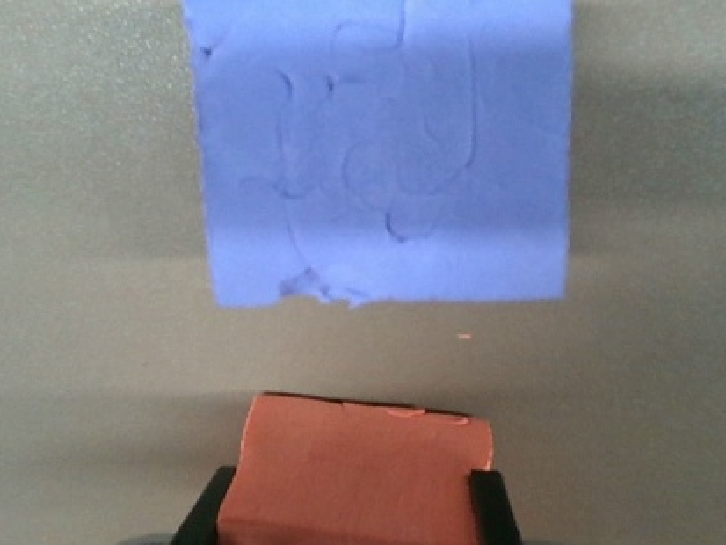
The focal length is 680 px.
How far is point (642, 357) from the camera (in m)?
0.18
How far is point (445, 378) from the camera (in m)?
0.19
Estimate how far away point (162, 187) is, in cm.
17.2
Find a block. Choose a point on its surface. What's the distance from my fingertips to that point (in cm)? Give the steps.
Where the fingertips would meet: pixel (358, 530), depth ≈ 16.4 cm
Block: pixel (385, 79), depth ≈ 10.8 cm
Ahead = object depth − fingertip depth = 10.8 − 16.4 = -5.6 cm
Right of the fingertips ≈ 0.8 cm
Down from the fingertips ≈ -9.3 cm
Straight-line distance = √(ahead² + right² + down²) = √((-5.6)² + 0.8² + (-9.3)²) = 10.9 cm
